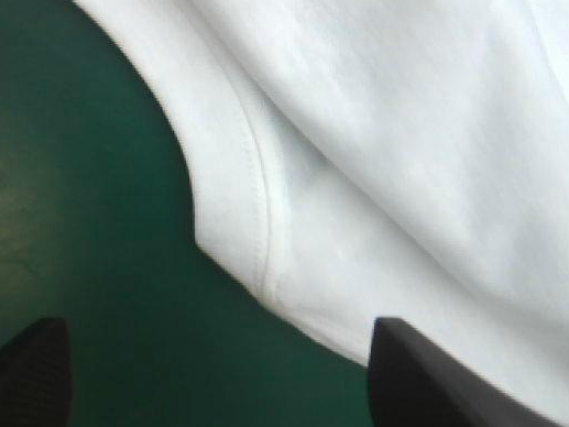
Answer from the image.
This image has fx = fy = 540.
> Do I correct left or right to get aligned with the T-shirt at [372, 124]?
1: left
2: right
2
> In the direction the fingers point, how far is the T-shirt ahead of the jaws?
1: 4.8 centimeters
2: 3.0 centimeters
1
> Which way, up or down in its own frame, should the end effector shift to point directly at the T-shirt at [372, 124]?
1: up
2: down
1
